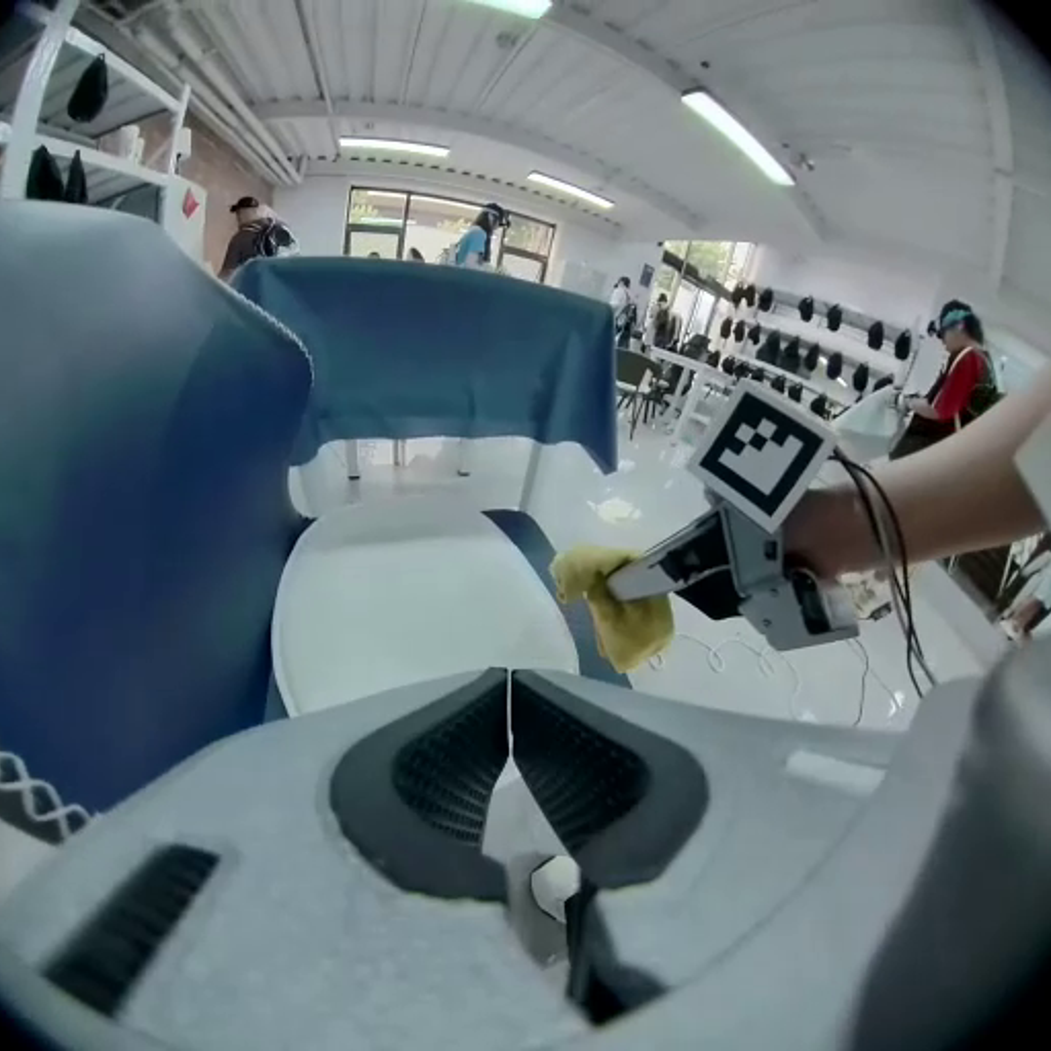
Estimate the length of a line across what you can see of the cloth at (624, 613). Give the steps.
Physical size ~ 11.3 cm
Edge pixels: (580, 547), (652, 655)
Size in the image = sqrt((652 - 580)**2 + (655 - 547)**2) = 130 px
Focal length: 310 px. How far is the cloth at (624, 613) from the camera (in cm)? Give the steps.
Depth = focal length * physical size / size in the image = 310 * 11.3 / 130 = 26.9 cm
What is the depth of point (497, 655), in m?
0.297
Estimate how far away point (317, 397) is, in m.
0.435
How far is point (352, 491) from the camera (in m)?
1.211
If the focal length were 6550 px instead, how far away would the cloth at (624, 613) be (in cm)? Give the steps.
Depth = focal length * physical size / size in the image = 6550 * 11.3 / 130 = 569.3 cm
